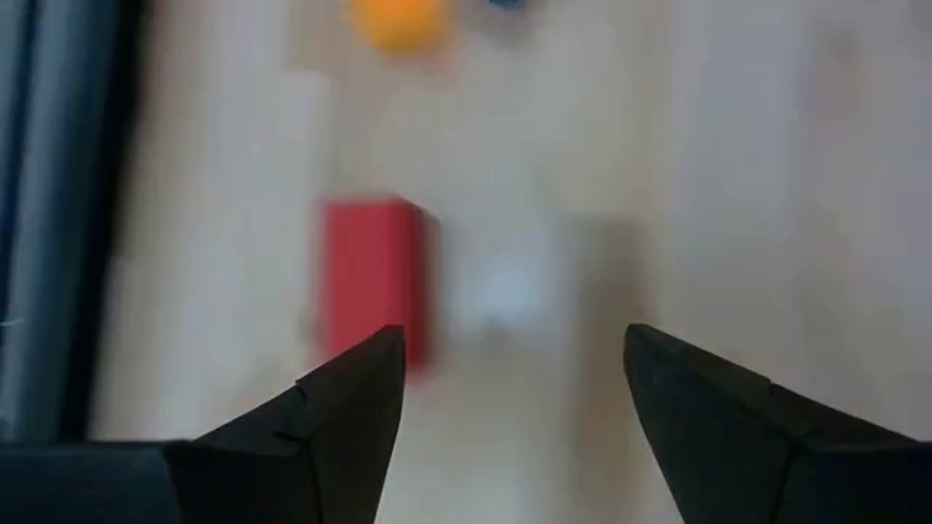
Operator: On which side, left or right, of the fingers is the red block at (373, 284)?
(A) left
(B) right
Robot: A
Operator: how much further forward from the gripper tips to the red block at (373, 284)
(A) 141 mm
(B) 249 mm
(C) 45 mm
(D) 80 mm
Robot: C
